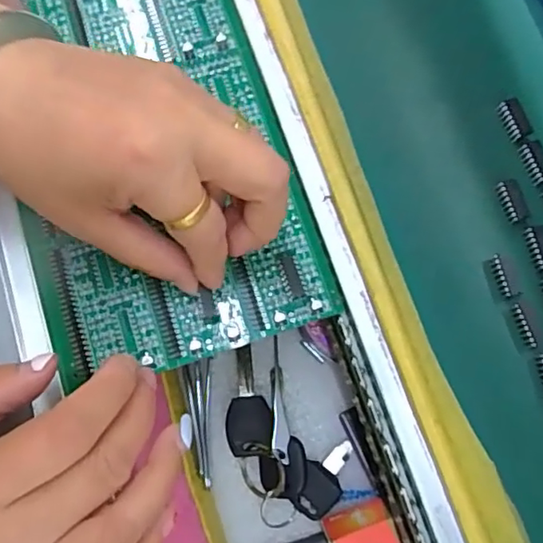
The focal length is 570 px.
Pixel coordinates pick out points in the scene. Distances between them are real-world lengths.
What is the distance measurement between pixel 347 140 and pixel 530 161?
3.32 inches

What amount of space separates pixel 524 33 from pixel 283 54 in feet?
0.39

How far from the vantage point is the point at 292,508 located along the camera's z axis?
30.3 cm

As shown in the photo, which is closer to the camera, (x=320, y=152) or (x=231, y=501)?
(x=320, y=152)

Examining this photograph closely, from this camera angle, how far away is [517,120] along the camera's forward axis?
10.27 inches

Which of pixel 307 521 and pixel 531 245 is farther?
pixel 307 521

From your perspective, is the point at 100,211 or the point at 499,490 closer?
the point at 100,211

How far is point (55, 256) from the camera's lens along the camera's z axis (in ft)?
0.83

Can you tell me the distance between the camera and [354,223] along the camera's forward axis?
0.25 m

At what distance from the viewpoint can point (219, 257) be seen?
219 millimetres

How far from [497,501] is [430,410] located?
42 mm

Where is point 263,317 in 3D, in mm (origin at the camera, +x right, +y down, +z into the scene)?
(-4, 20, 251)

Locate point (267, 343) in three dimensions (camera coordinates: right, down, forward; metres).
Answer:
(-0.002, 0.041, 0.322)

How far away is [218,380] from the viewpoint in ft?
1.05

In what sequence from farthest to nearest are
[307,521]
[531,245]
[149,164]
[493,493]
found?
[307,521] > [531,245] > [493,493] > [149,164]

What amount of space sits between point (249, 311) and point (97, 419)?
0.276ft

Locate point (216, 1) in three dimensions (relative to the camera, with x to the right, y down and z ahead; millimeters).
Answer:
(-28, -138, 289)

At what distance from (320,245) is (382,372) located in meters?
0.06

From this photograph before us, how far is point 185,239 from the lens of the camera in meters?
0.20

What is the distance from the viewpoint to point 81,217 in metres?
0.20

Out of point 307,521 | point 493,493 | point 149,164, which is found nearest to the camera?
point 149,164

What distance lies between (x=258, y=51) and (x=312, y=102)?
0.140ft

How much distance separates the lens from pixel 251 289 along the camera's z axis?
0.831ft
